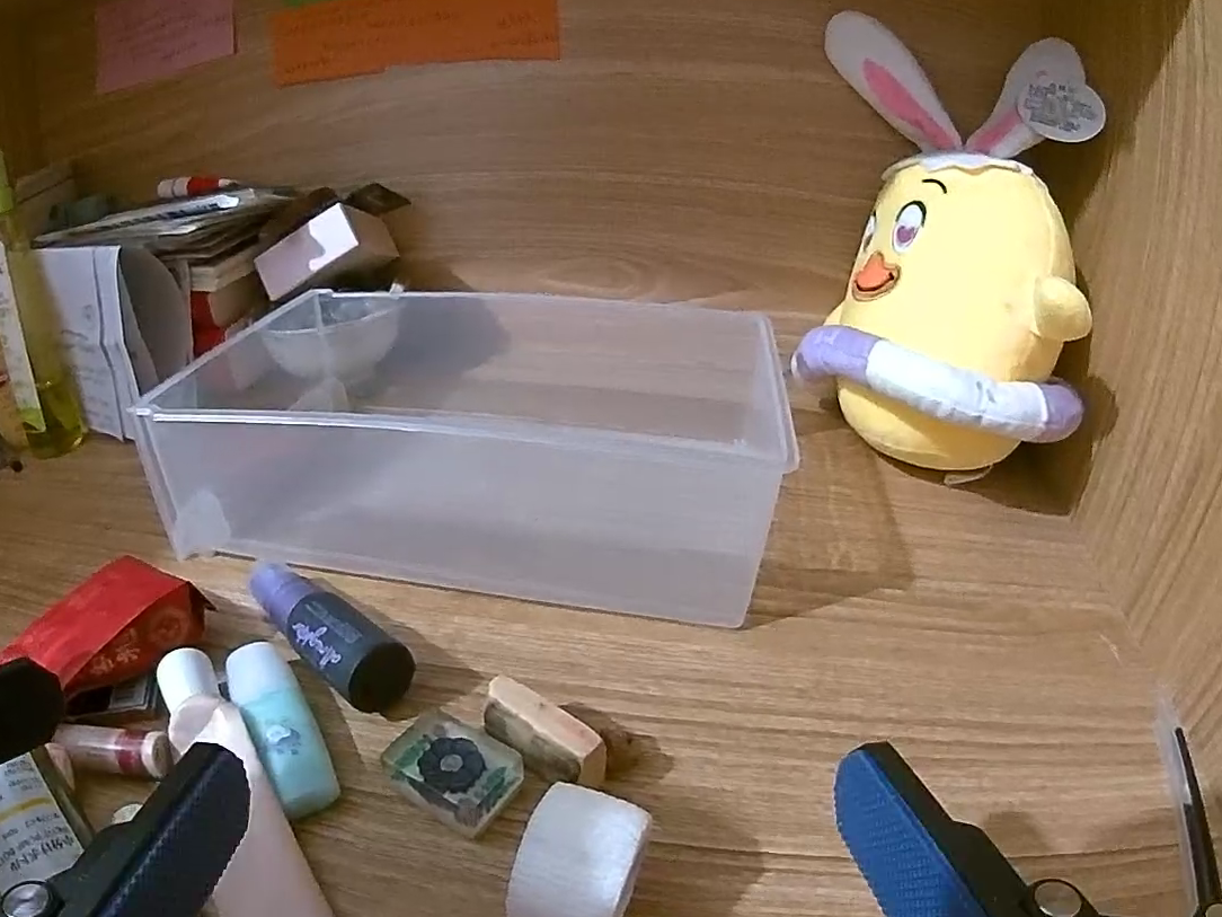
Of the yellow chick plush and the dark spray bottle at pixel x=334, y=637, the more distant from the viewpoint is the yellow chick plush.
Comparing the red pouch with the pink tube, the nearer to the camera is the pink tube.
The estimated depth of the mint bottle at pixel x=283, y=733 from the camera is 20.1 cm.
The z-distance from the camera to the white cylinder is 14.6 cm.
